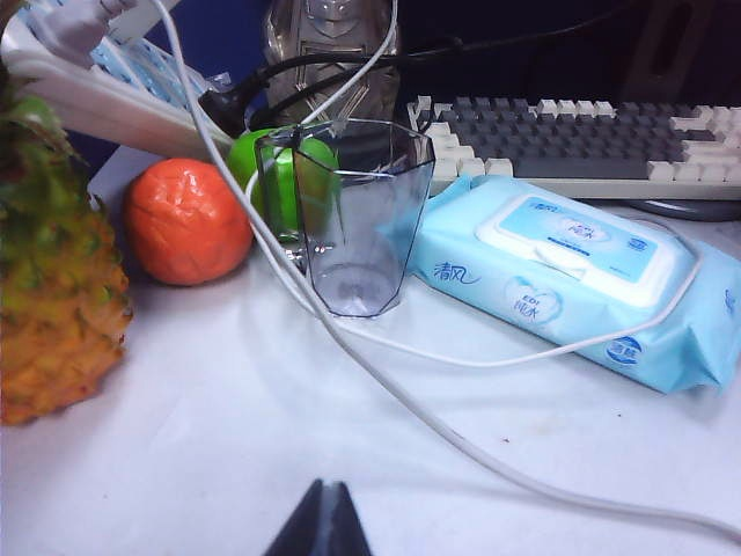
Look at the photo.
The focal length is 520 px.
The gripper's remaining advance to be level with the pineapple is 124 mm.
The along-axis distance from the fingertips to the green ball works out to 254 mm.
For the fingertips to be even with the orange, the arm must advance 218 mm.
